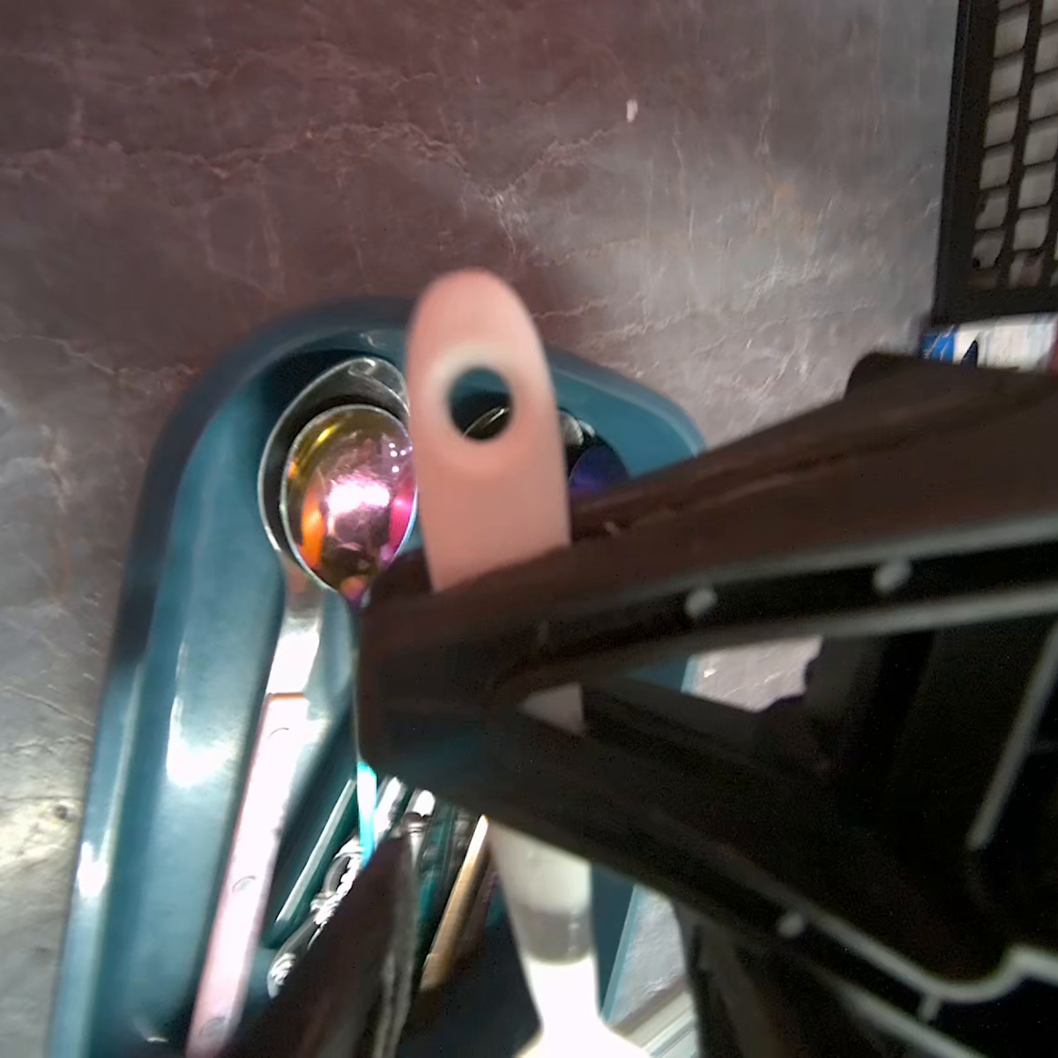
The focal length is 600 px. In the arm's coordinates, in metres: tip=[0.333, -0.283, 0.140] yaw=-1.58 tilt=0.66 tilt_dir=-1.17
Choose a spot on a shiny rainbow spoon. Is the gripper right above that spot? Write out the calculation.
Shiny rainbow spoon: pixel (353, 502)
Spot straight below the gripper: (335, 628)
Offset right in the image ≈ 0.004 m
Offset up in the image ≈ 0.039 m
Image right, in the arm's axes = (cos(yaw), sin(yaw)) = (cos(-1.58), sin(-1.58)) = (-0.009, -1.000)
Image up, in the arm's axes = (-sin(yaw), cos(yaw)) = (1.000, -0.009)
Move = offset right × image right + offset up × image up = 0.004 × (-0.009, -1.000) + 0.039 × (1.000, -0.009) = (0.039, -0.004) m
Goal = tip + move = (0.333, -0.283) + (0.039, -0.004) = (0.372, -0.287) m
Length of the move = √(0.039² + (-0.004)²) = 0.039 m
Lined up (within 0.02 m)? 0.039 ≥ 0.02, so no
